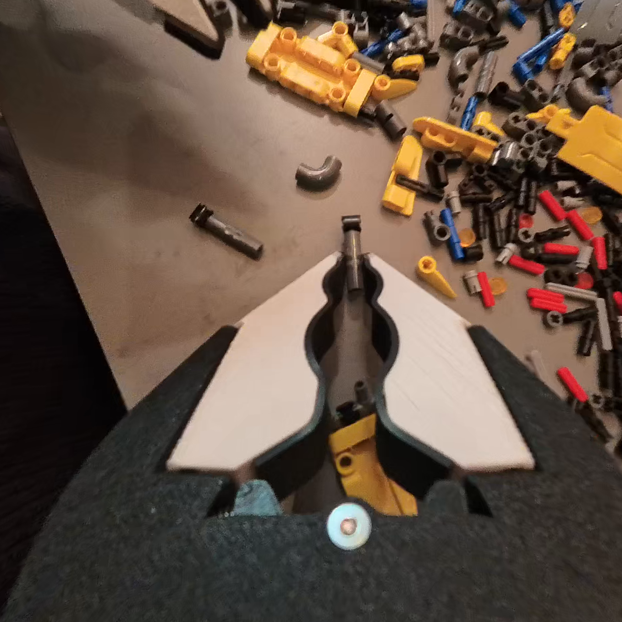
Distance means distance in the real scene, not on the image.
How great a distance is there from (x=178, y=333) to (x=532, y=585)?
14.1cm

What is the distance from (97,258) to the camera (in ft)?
0.533

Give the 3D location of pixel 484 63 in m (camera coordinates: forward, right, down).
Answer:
(0.167, 0.087, -0.124)

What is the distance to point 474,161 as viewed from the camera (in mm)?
160

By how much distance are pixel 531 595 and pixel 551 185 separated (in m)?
0.179

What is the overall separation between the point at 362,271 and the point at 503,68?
0.136 meters

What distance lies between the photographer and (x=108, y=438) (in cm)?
7.5

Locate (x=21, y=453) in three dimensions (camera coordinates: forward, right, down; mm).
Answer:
(173, -116, 57)

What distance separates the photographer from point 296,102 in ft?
0.562

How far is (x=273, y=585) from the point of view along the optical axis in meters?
0.049

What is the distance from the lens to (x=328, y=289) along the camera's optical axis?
0.118 metres

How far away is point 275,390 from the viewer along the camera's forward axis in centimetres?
8.1

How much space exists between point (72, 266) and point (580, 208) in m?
0.228

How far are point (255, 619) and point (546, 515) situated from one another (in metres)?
0.044

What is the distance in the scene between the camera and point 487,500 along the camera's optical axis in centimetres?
5.8

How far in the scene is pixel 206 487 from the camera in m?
0.065

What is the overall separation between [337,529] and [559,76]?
0.740 ft

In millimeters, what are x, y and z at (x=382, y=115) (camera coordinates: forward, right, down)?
(163, 34, -91)
